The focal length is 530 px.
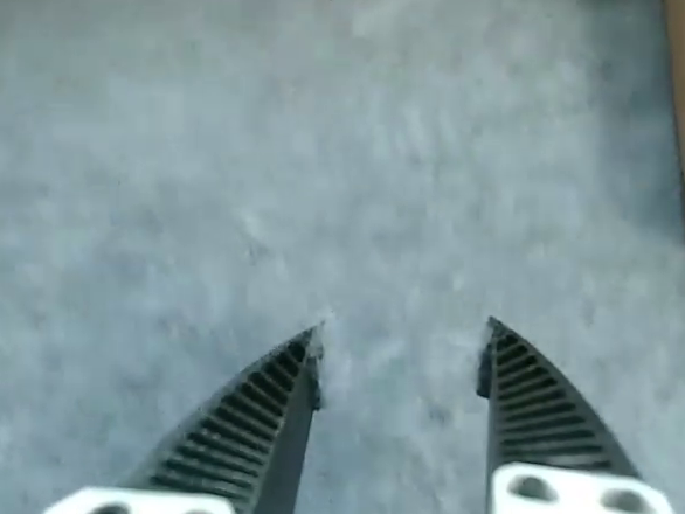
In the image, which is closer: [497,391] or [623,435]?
[497,391]

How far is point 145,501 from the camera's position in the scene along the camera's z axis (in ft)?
0.25

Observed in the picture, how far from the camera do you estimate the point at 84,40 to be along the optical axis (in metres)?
0.29

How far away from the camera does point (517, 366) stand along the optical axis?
4.36 inches

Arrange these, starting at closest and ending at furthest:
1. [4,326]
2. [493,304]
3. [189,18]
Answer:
[493,304] < [4,326] < [189,18]

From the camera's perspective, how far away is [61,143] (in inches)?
9.77

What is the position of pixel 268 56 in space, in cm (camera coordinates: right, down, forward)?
(-3.6, -9.6, 25.6)

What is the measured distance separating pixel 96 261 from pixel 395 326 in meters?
0.12

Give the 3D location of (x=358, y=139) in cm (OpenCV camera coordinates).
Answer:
(0.7, -4.9, 21.9)

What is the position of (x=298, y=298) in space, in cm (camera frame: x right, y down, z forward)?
(-1.5, 1.5, 18.5)

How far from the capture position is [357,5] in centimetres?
26.6

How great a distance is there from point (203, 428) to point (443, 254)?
0.368ft

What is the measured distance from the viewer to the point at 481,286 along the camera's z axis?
17.6 centimetres

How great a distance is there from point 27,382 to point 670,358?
209 mm

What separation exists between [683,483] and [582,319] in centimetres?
5.1

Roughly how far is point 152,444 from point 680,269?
17.7 centimetres

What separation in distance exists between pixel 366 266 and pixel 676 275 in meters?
0.10

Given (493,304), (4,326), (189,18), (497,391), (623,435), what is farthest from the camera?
(189,18)

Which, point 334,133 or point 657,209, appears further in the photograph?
point 334,133

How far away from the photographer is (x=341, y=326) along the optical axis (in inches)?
6.96

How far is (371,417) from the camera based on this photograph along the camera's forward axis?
160mm

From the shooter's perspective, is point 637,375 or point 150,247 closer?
point 637,375

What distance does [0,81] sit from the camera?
11.10 inches
